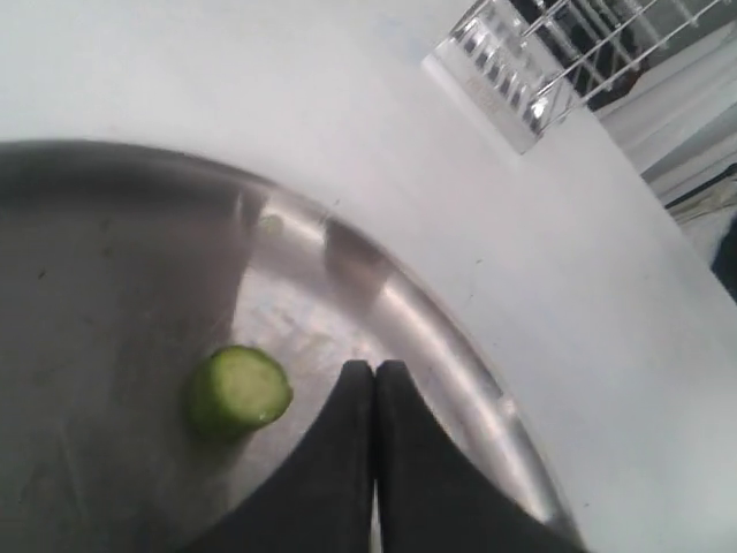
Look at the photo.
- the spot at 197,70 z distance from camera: 0.23 meters.
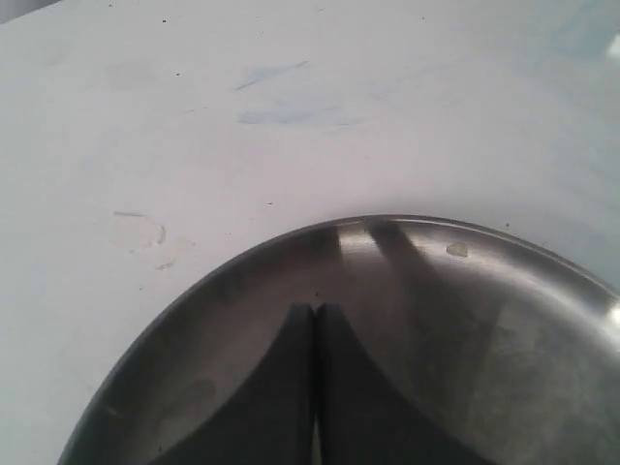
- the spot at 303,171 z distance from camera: 0.27 meters.
